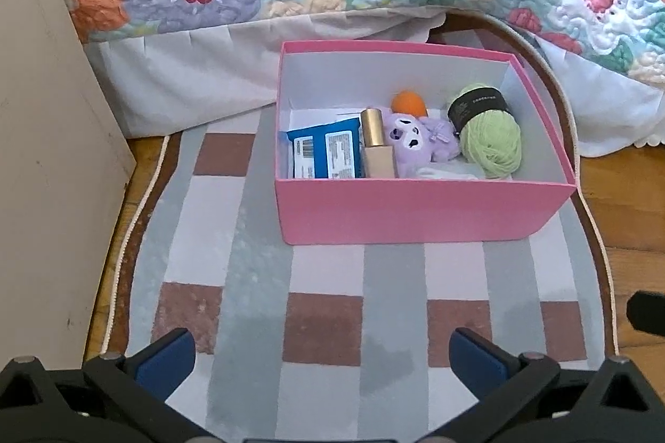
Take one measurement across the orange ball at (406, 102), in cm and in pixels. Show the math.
True span ≈ 4.3 cm
Edge pixels: (391, 99), (426, 106)
Span in the image = √((426 − 391)² + (106 − 99)²) = 36 px
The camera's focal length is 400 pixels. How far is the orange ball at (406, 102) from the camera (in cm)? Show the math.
Depth = focal length × true span ÷ span in the image = 400 × 4.3 ÷ 36 = 47.8 cm
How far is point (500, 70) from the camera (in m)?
0.423
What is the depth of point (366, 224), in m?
0.366
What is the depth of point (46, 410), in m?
0.060
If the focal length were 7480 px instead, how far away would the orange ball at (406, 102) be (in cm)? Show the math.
Depth = focal length × true span ÷ span in the image = 7480 × 4.3 ÷ 36 = 893.4 cm
